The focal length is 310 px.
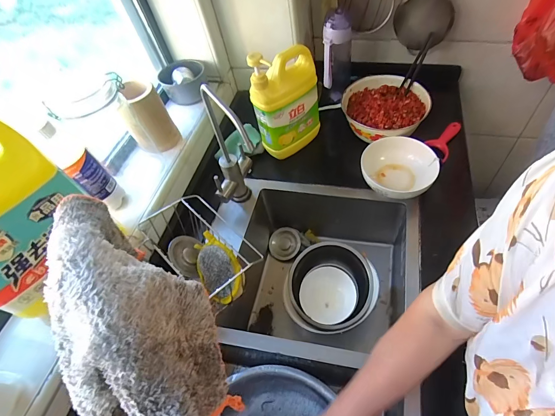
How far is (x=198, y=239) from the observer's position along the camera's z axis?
624mm

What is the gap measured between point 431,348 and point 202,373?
28.2 cm

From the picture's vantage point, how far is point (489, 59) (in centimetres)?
78.4

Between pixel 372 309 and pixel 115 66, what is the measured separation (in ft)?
2.713

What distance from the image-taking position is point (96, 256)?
0.243 m

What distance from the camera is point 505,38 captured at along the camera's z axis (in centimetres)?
74.0

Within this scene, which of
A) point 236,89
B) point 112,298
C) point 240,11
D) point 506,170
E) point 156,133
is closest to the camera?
point 112,298

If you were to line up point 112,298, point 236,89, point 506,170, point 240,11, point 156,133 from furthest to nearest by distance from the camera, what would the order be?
point 506,170 > point 236,89 > point 240,11 > point 156,133 > point 112,298

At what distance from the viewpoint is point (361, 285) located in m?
0.656

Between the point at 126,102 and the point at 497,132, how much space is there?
1.037m

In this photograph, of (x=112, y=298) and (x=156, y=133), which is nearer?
(x=112, y=298)

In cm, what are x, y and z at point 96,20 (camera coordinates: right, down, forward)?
(-39.0, -41.1, 73.3)

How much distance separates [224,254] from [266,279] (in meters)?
0.276

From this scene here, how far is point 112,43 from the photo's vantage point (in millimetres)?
771

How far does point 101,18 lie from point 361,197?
688 millimetres

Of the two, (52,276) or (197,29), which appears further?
(197,29)

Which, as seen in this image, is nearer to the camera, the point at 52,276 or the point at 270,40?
the point at 52,276

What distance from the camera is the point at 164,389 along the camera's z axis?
8.53 inches

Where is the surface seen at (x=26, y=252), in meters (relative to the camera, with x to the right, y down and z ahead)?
(-0.311, 0.055, 0.431)

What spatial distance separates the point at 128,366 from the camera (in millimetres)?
209

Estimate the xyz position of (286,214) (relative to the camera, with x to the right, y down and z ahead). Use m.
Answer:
(0.028, 0.016, 0.770)

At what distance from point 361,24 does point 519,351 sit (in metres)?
0.814

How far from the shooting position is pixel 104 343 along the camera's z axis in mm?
209
